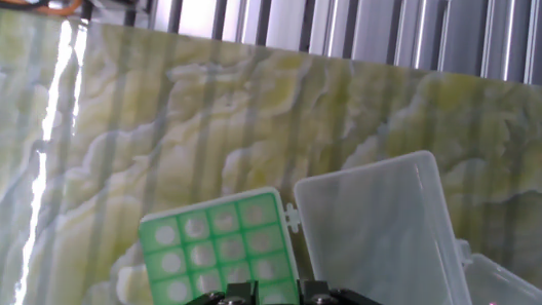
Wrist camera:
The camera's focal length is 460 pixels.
Input: How far from the camera would you say pixel (107, 164) is? Answer in cm. Answer in a sentence.
Output: The camera sees pixel (107, 164) at a depth of 41.5 centimetres.
Input: How far is pixel (395, 55) from where the picture was taken? Answer in cm. Answer in a sentence.
Output: Relative to the camera, pixel (395, 55) sits at a depth of 41.9 centimetres.
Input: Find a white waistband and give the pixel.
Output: There isn't a white waistband in this view.
Input: What distance separates the hinged lid at (381, 235) from pixel (90, 11)? Answer in cm. Answer in a sentence.
Output: The Euclidean distance from the hinged lid at (381, 235) to pixel (90, 11) measures 32.8 centimetres.
